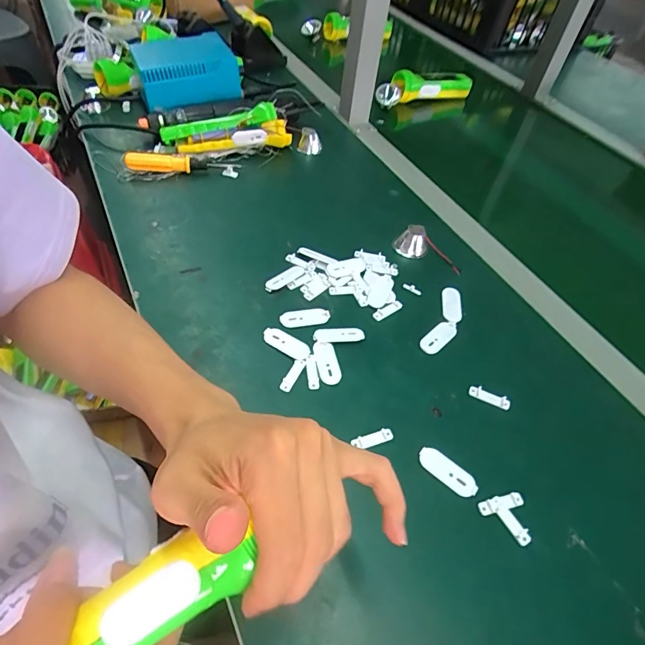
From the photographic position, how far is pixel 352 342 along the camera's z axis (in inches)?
16.58

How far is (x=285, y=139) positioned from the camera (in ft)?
2.067

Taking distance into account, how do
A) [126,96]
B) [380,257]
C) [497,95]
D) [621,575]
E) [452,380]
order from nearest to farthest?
[621,575], [452,380], [380,257], [126,96], [497,95]

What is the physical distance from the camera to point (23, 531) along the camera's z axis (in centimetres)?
25.0

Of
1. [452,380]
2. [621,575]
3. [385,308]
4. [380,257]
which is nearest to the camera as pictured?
[621,575]

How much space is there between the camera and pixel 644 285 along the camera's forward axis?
2.223 ft

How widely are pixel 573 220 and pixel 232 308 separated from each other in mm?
890

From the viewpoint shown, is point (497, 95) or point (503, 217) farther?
point (497, 95)

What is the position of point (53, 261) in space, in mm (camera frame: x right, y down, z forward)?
(-199, -45, 312)

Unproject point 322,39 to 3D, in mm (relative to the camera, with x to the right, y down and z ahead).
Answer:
(1, -674, 1006)

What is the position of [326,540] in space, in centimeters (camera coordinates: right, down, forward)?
(0.2, 9.9, 19.2)

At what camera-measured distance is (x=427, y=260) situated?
517 mm

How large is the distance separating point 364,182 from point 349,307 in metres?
0.282

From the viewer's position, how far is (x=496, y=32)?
46.34 inches

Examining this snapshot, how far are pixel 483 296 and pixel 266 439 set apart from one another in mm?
377

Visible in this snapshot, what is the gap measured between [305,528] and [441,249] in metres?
0.423

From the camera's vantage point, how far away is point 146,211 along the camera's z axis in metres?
0.544

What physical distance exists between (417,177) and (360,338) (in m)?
0.339

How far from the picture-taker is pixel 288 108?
66.6 cm

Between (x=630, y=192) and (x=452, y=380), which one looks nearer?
(x=452, y=380)

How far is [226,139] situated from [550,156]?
2.283 feet

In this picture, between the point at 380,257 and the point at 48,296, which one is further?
the point at 380,257

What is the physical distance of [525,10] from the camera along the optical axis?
1.086 metres
